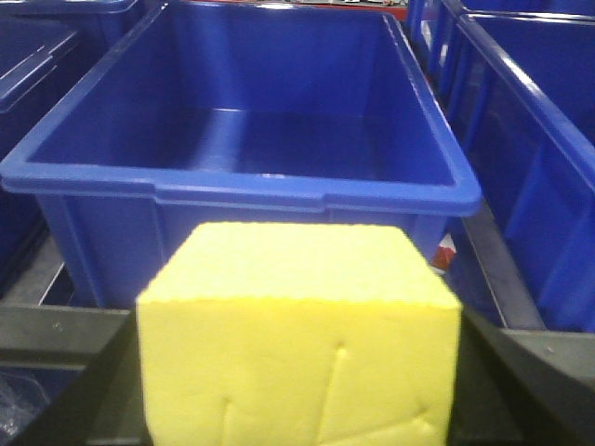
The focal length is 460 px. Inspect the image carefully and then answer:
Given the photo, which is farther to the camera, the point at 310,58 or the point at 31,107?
the point at 310,58

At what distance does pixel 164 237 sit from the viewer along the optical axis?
37.3 cm

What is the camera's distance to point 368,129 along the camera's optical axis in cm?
74.4

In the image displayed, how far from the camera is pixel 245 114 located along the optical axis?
2.559 feet

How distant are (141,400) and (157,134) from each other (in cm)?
60.2

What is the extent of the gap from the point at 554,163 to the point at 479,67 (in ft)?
0.787

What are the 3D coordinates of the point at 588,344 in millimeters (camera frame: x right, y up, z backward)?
(242, -114, -385)

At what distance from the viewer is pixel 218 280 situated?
0.081 meters

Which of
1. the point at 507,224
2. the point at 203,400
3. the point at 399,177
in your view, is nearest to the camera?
the point at 203,400

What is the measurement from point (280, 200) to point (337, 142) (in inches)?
16.30

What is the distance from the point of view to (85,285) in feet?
1.378

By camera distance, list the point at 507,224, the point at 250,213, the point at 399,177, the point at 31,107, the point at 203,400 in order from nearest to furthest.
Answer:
the point at 203,400, the point at 250,213, the point at 31,107, the point at 507,224, the point at 399,177

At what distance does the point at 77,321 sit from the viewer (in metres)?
0.421

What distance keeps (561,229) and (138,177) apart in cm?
36.9

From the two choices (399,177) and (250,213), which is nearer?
(250,213)

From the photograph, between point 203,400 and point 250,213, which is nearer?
point 203,400

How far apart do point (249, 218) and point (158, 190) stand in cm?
6.8

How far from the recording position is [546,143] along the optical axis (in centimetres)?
44.0

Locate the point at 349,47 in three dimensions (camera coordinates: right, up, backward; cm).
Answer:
(8.3, 25.4, -73.2)

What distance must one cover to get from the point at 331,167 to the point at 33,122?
1.221 feet

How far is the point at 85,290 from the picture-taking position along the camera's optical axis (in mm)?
428

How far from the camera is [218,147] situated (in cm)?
68.7

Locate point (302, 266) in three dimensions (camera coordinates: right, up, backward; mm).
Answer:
(1, -11, -88)
